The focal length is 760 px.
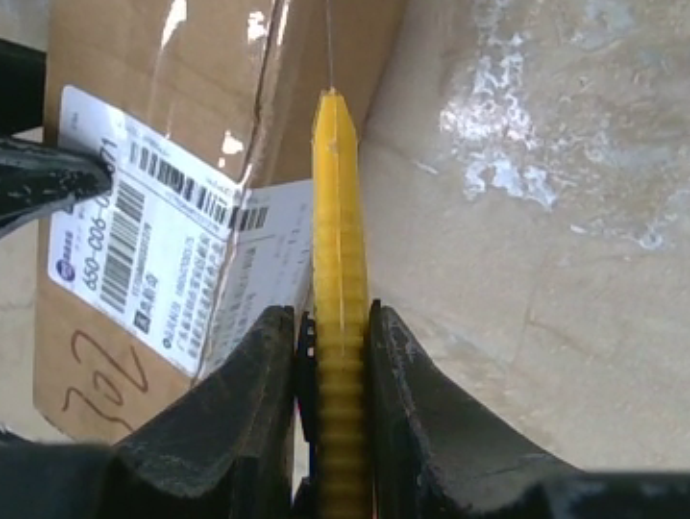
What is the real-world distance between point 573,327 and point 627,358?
19mm

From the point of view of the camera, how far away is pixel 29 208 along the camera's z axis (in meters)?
0.226

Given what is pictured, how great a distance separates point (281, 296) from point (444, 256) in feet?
0.186

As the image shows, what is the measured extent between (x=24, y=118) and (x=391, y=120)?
4.76 inches

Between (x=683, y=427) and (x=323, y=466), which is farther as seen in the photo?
(x=683, y=427)

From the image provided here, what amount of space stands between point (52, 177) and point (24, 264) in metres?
0.198

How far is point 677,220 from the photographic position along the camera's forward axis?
8.35 inches

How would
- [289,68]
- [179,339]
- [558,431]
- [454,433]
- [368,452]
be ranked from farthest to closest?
[558,431] → [179,339] → [289,68] → [368,452] → [454,433]

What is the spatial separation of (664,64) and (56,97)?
0.170 meters

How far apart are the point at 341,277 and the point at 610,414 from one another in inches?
6.19

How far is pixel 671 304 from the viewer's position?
223 millimetres

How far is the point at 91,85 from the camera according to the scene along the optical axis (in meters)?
0.210

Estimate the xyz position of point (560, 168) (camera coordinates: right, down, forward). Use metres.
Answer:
(0.064, -0.027, 0.223)

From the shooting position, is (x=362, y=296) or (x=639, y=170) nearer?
(x=362, y=296)

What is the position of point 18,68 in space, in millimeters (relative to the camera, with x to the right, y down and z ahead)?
(-102, -59, 231)

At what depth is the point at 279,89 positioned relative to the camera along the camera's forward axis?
0.593 ft

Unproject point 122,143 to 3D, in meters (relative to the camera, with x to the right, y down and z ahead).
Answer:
(-0.063, -0.033, 0.214)

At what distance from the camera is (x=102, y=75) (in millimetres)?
205

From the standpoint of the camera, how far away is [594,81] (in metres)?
0.207

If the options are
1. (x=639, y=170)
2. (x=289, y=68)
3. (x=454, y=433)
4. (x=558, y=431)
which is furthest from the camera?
(x=558, y=431)

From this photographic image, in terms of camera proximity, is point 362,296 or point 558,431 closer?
point 362,296

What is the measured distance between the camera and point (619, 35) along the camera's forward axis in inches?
7.83

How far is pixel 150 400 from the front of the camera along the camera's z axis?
0.259 metres
